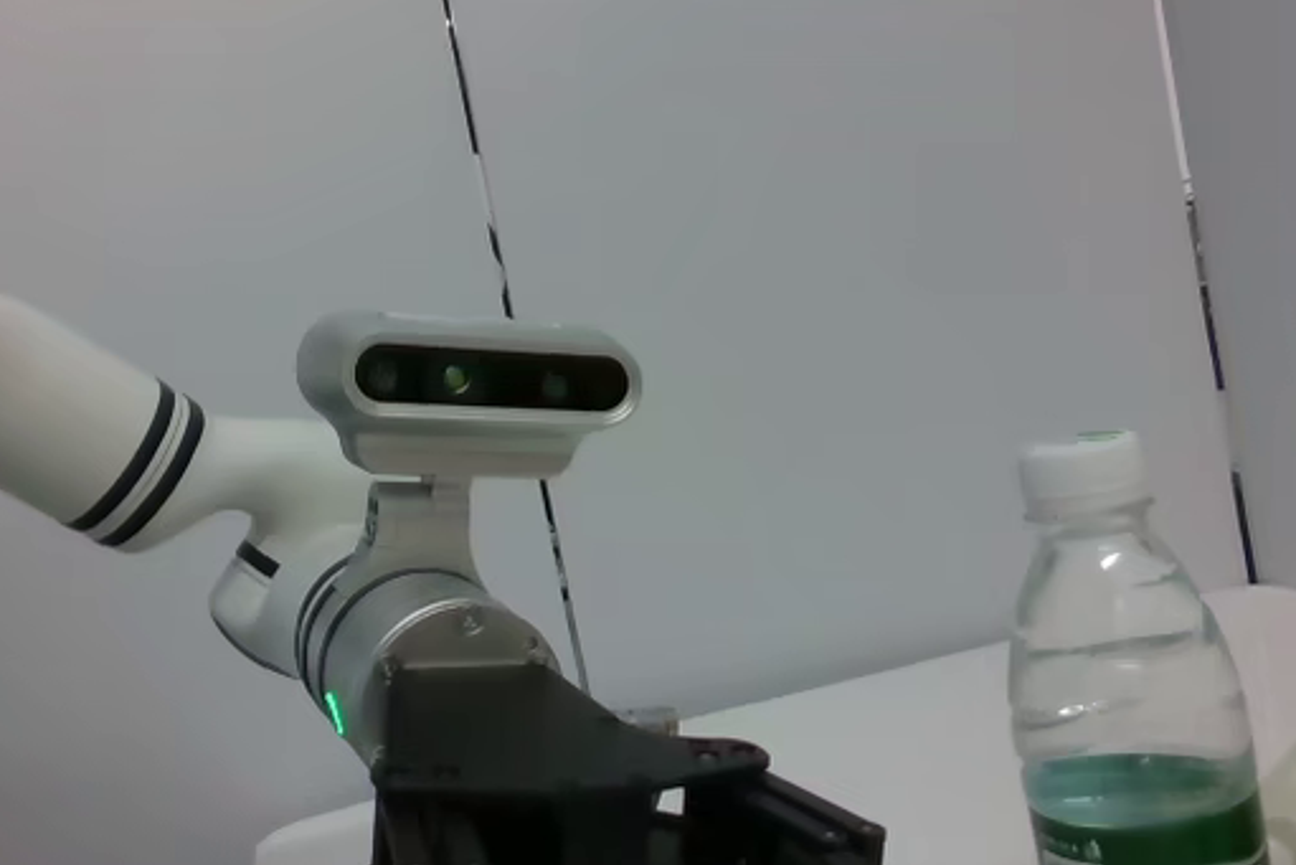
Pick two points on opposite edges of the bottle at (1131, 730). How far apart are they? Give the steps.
Actual span ≈ 5.9 cm
Edges: (1018, 751), (1247, 710)
Span in the image = √((1247 − 1018)² + (751 − 710)²) = 233 px
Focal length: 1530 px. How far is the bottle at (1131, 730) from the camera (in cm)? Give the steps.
Distance from the camera = focal length × actual span ÷ span in the image = 1530 × 5.9 ÷ 233 = 38.7 cm
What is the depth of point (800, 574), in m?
0.897
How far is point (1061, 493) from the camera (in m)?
0.404
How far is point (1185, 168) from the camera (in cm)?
91.5
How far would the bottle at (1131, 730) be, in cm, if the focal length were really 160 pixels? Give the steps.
Distance from the camera = focal length × actual span ÷ span in the image = 160 × 5.9 ÷ 233 = 4.1 cm
